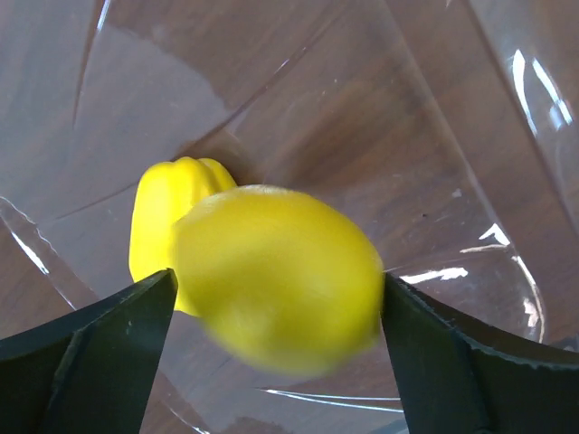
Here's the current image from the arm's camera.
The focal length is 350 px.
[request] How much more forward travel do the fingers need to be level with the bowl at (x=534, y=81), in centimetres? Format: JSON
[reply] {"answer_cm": 10.4}
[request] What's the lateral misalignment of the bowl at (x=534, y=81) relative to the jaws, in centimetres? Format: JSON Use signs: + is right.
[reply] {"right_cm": 14.1}
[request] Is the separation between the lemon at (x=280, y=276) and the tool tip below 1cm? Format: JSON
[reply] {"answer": false}
